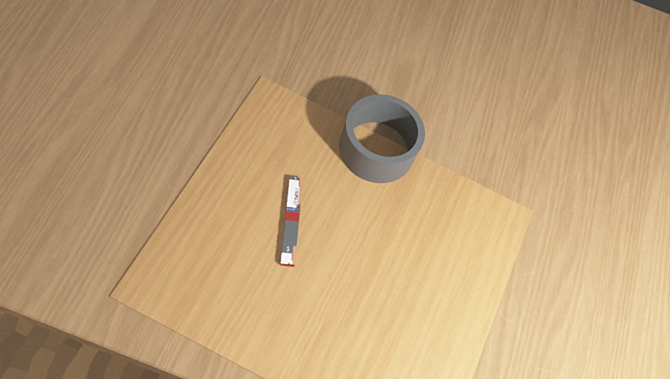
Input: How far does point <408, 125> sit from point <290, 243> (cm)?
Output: approximately 20cm
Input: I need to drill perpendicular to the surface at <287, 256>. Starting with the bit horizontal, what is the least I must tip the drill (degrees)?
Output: approximately 90°
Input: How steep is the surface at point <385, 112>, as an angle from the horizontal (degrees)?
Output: approximately 90°
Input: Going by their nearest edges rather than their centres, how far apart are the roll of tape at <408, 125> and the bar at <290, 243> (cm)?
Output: approximately 6cm
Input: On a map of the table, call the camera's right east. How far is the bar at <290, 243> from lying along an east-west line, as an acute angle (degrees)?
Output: approximately 86°
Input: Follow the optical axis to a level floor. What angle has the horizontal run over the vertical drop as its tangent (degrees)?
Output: approximately 29°
